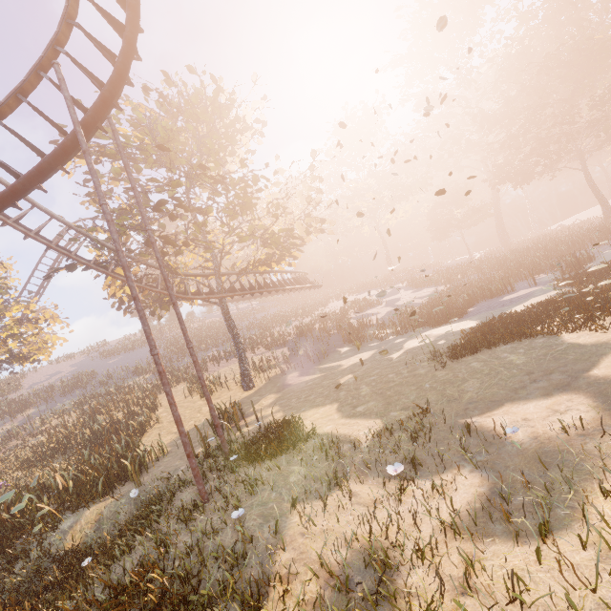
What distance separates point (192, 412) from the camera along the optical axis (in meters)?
19.0

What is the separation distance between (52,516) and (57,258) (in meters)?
39.0

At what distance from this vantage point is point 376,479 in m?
6.29

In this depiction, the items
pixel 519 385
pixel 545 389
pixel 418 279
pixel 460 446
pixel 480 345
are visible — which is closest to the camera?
pixel 460 446

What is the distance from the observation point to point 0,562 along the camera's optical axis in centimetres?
891

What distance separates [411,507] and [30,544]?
11.0 metres

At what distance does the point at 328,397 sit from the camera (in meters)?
12.5

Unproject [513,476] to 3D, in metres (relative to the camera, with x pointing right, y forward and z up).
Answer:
(3.55, 5.22, -2.93)

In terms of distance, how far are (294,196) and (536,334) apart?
16044 mm

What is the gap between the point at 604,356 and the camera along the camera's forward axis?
719 cm

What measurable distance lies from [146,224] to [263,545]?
9197 mm

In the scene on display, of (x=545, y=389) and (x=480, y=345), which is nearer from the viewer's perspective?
(x=545, y=389)

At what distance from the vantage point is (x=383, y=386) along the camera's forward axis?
11242 mm

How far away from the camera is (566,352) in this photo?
26.7ft

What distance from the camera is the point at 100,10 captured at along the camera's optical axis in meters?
8.20

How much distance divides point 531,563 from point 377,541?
1808 millimetres

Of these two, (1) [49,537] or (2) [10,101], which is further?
(1) [49,537]

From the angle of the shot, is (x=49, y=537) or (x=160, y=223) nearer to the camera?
(x=49, y=537)

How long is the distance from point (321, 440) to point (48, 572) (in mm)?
7932

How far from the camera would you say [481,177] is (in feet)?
208

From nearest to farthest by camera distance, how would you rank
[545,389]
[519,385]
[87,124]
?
[545,389] < [519,385] < [87,124]

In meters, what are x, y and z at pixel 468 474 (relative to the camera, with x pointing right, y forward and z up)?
(3.03, 5.68, -3.13)

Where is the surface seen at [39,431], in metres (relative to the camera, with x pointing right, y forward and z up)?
(-21.76, 25.00, -10.35)
